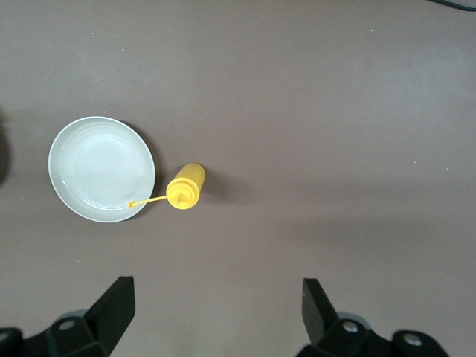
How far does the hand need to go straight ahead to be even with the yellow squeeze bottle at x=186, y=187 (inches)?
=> 9.4 inches.
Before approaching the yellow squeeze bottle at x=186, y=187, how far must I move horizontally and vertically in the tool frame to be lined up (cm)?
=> Left by 6.1 centimeters, up by 2.1 centimeters.
